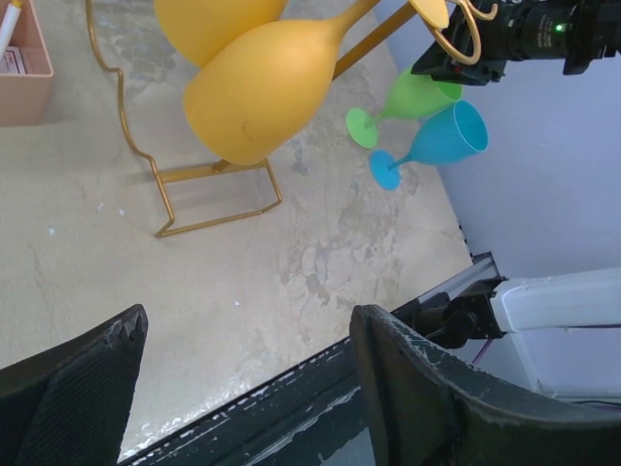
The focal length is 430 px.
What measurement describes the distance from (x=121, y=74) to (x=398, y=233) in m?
0.476

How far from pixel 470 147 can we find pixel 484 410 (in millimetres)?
599

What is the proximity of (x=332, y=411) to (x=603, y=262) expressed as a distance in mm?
539

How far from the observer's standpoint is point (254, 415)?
0.474m

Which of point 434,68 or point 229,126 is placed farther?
point 434,68

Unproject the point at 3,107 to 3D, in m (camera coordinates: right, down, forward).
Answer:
(-0.274, -0.112, 0.365)

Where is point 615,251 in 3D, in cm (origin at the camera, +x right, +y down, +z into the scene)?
(49.8, 3.0, 73.8)

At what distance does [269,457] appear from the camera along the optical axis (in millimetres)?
468

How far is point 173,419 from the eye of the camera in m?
0.421

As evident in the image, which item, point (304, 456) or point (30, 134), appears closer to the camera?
point (30, 134)

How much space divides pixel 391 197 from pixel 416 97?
178 mm

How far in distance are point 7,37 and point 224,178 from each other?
261mm

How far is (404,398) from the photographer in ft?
0.339

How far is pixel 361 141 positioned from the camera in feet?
2.413

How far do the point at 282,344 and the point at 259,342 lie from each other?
0.033m

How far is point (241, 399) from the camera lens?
47.3 cm

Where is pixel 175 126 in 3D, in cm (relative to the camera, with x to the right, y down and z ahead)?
(-16.4, -12.9, 51.6)

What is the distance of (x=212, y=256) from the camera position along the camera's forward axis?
1.642 ft

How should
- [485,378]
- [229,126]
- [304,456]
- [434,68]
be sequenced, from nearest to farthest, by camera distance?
[485,378]
[229,126]
[304,456]
[434,68]

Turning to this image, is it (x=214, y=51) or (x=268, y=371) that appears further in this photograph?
(x=268, y=371)

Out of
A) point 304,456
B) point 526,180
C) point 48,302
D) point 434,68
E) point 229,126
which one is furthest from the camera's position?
point 526,180

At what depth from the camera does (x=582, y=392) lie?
2.659 ft

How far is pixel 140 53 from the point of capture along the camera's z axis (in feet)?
1.681
